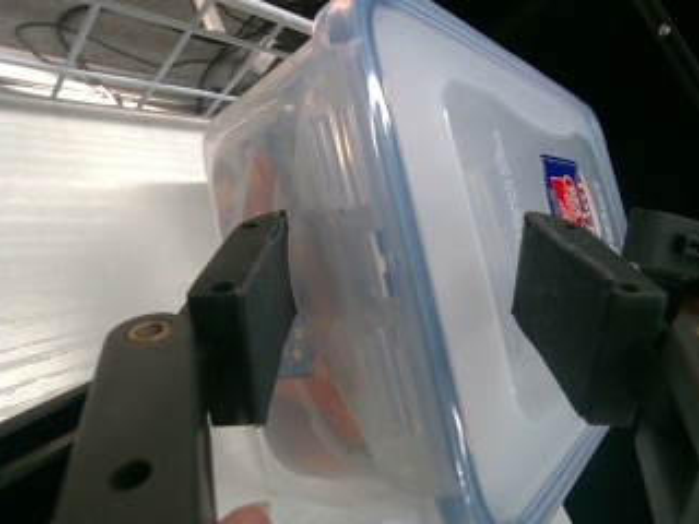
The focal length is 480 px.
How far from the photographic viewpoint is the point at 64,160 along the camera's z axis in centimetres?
33.2

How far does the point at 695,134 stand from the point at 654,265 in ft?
3.552

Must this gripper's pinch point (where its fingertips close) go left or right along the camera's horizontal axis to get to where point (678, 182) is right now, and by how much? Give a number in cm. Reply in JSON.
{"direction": "right", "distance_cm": 75.1}

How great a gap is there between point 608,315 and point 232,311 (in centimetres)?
6.0

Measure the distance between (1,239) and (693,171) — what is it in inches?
49.44

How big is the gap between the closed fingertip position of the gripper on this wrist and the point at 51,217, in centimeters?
28.8

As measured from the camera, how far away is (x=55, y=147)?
0.332 m

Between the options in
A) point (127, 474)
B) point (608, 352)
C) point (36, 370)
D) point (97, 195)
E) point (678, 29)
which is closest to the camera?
point (127, 474)

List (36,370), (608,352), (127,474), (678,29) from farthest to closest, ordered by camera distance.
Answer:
(678,29) > (36,370) > (608,352) > (127,474)

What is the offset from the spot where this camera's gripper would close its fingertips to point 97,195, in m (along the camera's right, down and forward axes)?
(-0.184, -0.042, 0.228)

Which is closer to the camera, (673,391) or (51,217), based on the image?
(673,391)

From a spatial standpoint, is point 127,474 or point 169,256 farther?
point 169,256

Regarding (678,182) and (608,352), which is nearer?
(608,352)

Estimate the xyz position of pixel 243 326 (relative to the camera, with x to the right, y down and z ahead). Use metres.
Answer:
(-0.017, 0.011, 0.080)

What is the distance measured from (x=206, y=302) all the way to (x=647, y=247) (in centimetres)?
19.4

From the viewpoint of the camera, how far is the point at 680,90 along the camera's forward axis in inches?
39.65

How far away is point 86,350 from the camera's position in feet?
0.953

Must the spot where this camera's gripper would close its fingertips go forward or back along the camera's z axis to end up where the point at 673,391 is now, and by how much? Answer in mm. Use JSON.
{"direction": "back", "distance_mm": 45}

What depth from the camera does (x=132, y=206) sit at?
34.7 cm

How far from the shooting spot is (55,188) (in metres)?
0.322

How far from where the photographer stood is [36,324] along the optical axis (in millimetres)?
281

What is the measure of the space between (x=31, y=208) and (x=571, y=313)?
0.332 metres

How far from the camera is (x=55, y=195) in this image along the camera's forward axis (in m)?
0.320

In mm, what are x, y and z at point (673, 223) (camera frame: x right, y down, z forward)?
(138, -16, 194)

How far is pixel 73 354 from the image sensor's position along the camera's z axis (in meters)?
0.285

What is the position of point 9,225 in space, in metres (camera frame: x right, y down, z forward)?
(-0.206, -0.022, 0.297)

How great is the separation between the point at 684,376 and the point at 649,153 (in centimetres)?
123.1
